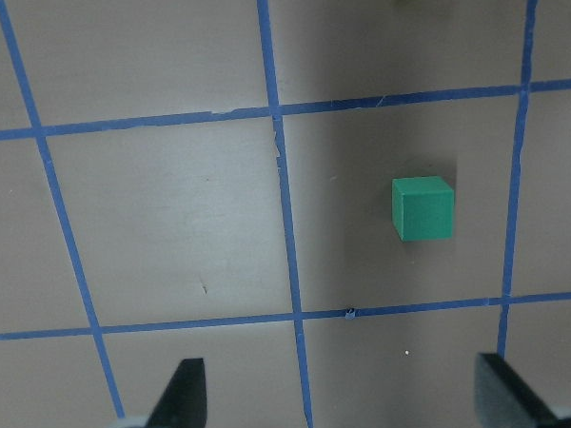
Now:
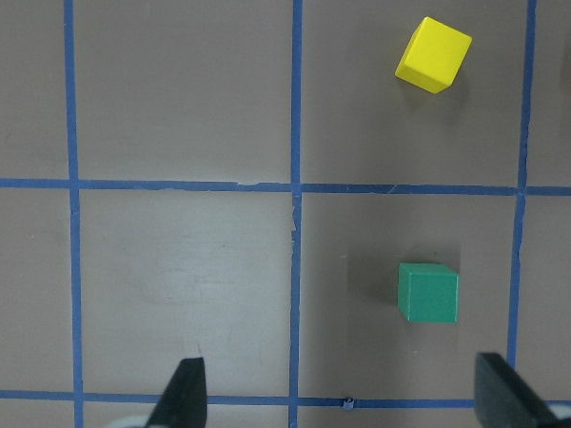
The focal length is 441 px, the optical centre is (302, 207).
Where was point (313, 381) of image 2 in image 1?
[315, 298]
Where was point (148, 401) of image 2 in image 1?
[161, 328]
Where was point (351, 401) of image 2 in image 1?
[353, 311]
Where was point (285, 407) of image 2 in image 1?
[291, 322]
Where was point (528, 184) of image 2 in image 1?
[532, 79]
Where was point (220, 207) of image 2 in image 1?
[197, 140]
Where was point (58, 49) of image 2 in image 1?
out of view
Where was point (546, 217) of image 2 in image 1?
[551, 114]
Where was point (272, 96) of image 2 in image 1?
[235, 6]
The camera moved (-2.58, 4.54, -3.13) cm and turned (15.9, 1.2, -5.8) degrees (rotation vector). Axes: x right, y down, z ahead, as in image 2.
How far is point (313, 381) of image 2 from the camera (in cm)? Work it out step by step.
In image 1: (315, 298)
Lens distortion: small
With the camera's turn undone = (315, 298) rotated by (-15.9, -1.2, 5.8) degrees = (290, 437)
Shift in y = 437 − 381 = 56 px
Pixels from centre = 437 − 207 = 230 px
Depth = (focal length × move down − pixels from centre × move ahead) / shift = (441 × 4.54 − 230 × (-3.13)) / 56 = (2002.14 − (-719.9)) / 56 = 2722.04 / 56 = 48.6 cm
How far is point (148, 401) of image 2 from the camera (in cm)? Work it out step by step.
In image 1: (161, 328)
Lens distortion: small
With the camera's turn undone = (161, 328) rotated by (-15.9, -1.2, 5.8) degrees = (113, 457)
Shift in y = 457 − 401 = 56 px
Pixels from centre = 457 − 207 = 250 px
Depth = (focal length × move down − pixels from centre × move ahead) / shift = (441 × 4.54 − 250 × (-3.13)) / 56 = (2002.14 − (-782.5)) / 56 = 2784.64 / 56 = 49.7 cm
